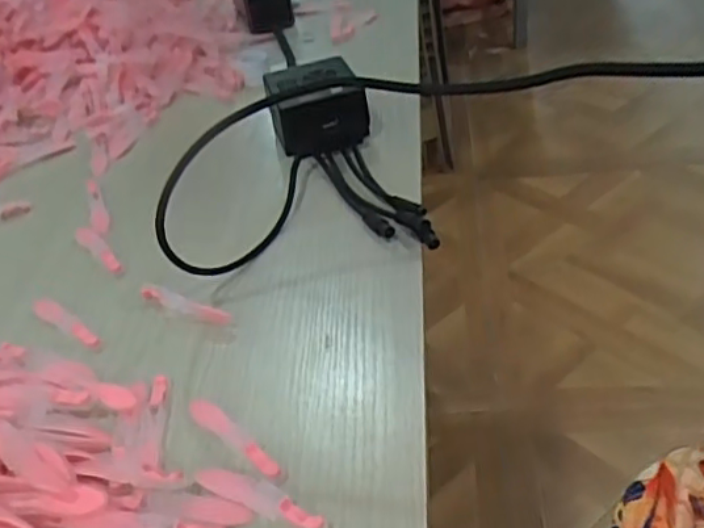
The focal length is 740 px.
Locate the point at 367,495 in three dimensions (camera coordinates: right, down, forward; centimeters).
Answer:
(0.7, 11.4, 36.6)

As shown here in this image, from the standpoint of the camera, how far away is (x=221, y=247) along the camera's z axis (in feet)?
2.358

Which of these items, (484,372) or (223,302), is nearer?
(223,302)

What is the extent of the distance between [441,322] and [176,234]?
86.3cm

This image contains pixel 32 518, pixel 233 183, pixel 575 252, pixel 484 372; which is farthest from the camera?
pixel 575 252

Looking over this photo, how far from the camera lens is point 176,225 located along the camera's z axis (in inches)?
27.14

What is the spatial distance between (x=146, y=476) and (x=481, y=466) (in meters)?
0.913

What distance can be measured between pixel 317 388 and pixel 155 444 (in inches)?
3.68

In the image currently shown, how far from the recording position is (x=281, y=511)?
35.5 cm

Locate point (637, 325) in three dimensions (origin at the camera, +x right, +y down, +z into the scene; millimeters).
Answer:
(547, 117, 1424)

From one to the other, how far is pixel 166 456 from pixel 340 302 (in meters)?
0.147

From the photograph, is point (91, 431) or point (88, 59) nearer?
point (91, 431)

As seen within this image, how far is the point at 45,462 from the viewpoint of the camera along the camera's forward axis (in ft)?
1.240

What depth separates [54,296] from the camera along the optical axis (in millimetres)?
514

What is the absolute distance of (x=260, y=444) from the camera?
1.286 feet

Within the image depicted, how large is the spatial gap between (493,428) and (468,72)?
58.44 inches

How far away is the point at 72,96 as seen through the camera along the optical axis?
77.0cm

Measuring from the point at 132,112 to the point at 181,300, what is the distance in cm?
31.7

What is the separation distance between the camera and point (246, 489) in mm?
369

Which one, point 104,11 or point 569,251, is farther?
point 569,251

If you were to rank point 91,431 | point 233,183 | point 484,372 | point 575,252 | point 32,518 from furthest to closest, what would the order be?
point 575,252, point 484,372, point 233,183, point 91,431, point 32,518

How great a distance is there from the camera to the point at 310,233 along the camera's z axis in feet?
1.749

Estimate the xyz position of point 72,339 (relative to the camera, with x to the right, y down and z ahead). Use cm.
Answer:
(-18.0, 4.9, 48.0)
